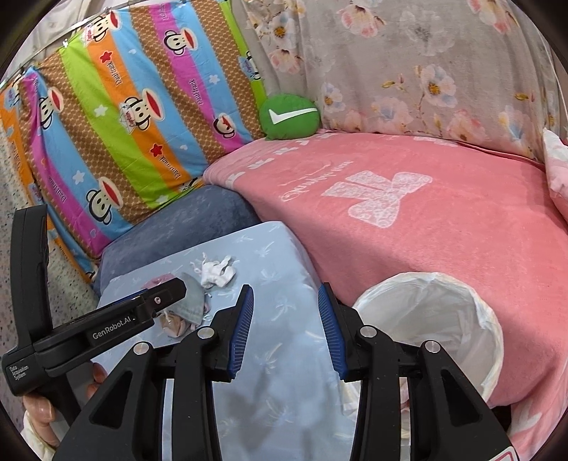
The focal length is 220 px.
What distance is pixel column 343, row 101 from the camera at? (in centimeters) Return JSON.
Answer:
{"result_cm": 92.1}
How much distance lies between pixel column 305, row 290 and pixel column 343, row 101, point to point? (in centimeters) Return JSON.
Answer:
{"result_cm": 97.9}
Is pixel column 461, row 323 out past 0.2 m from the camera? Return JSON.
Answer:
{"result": true}
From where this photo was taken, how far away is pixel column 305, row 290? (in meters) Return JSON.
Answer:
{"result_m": 0.384}
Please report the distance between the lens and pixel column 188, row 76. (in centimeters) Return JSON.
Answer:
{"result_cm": 78.6}
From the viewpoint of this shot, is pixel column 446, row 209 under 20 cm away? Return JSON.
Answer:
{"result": false}
